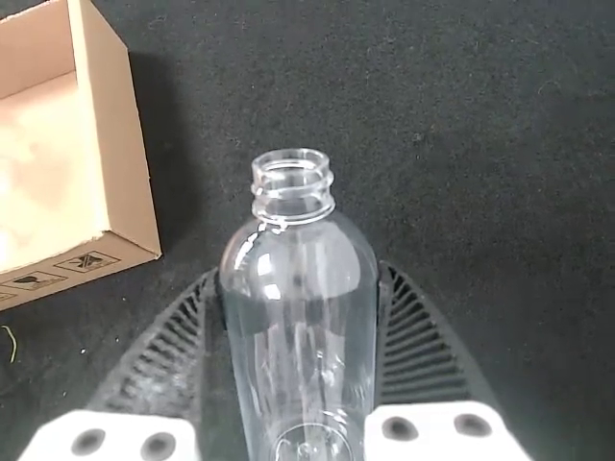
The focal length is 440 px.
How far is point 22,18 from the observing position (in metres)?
0.269

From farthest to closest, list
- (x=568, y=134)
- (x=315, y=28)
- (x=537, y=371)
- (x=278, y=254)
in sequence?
(x=315, y=28) > (x=568, y=134) > (x=537, y=371) > (x=278, y=254)

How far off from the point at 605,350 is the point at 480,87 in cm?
14.2

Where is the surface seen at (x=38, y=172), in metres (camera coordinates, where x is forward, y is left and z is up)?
(0.276, 0.165, 0.033)

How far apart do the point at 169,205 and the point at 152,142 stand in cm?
4.5

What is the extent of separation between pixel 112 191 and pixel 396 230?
14.2 centimetres

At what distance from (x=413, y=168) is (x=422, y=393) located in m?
0.160

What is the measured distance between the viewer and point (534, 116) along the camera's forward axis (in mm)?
227

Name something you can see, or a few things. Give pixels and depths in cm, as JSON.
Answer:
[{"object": "open bottle", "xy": [297, 317], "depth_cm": 12.0}]

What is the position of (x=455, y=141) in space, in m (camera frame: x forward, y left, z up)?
(0.232, -0.081, 0.044)

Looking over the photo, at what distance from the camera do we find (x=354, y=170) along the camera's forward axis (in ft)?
0.782

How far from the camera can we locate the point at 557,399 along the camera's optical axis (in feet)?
0.618

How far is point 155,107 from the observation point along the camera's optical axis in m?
0.278

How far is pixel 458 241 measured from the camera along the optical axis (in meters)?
0.216

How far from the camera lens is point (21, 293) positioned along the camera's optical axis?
9.28 inches

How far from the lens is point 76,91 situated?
28.9 centimetres

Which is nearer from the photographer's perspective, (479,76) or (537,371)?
(537,371)

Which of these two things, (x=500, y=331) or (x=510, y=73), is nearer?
(x=500, y=331)
